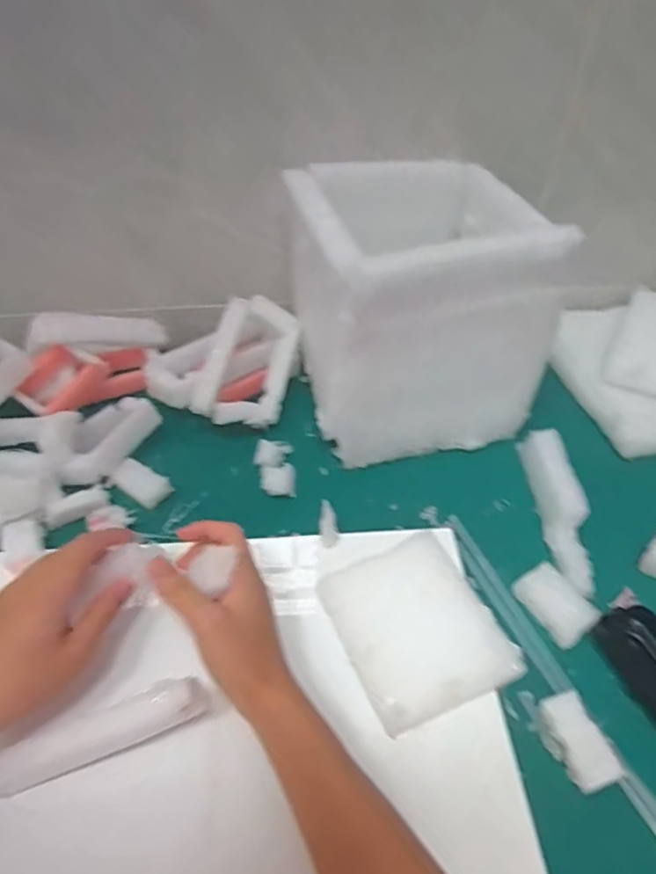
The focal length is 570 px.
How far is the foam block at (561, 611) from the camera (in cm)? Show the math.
Endpoints: (524, 573), (583, 635)
Physical size ≈ 7.2 cm
Apparent size = √((583 − 524)² + (635 − 573)²) = 86 px
Distance = focal length × physical size ÷ apparent size = 570 × 7.2 ÷ 86 = 47.7 cm
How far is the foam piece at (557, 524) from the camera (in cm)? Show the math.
Endpoints: (539, 430), (589, 599)
Physical size ≈ 16.6 cm
Apparent size = √((589 − 539)² + (599 − 430)²) = 176 px
Distance = focal length × physical size ÷ apparent size = 570 × 16.6 ÷ 176 = 53.8 cm
